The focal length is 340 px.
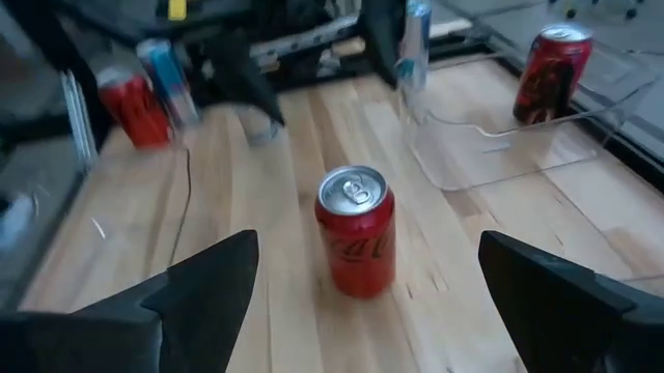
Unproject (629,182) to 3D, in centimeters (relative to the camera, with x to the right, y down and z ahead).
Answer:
(34.2, -0.7, 39.1)

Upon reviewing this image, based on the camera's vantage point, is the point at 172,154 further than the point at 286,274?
Yes

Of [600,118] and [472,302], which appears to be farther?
[600,118]

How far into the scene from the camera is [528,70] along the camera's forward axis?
43.8cm

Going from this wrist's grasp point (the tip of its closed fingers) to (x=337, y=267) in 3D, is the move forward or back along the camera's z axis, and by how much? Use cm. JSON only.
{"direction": "forward", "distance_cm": 18.3}

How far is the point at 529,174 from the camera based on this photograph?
0.418 metres

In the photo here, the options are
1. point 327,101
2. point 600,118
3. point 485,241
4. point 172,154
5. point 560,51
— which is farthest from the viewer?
point 327,101

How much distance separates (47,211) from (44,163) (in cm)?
14.0

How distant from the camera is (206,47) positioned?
24.8 cm

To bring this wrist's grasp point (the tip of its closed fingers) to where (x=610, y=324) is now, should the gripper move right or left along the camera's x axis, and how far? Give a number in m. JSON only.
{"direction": "right", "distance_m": 0.040}

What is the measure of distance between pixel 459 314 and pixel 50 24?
664 mm

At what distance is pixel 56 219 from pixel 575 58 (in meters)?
0.696

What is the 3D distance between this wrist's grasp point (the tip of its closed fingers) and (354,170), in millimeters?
173

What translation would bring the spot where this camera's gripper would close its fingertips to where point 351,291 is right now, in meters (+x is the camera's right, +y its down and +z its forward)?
(0.003, 0.078, 0.207)

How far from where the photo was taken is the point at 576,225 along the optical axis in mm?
359

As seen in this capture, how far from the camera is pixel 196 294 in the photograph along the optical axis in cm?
6.9

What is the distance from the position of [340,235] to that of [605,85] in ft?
1.562

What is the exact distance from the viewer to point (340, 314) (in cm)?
32.0

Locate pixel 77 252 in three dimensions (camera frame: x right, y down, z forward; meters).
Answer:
(-0.319, 0.078, 0.412)

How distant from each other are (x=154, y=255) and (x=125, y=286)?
0.044 m

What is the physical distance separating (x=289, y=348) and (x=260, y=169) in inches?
10.27

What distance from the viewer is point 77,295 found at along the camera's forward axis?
0.367 metres

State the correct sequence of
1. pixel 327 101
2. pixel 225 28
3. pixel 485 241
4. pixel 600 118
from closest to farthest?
pixel 485 241 < pixel 225 28 < pixel 600 118 < pixel 327 101

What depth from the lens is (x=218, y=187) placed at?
469 millimetres

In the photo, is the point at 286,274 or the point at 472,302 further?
the point at 286,274

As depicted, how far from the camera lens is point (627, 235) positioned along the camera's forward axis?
342 millimetres

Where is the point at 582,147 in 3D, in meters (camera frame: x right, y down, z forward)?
(0.324, -0.054, 0.440)
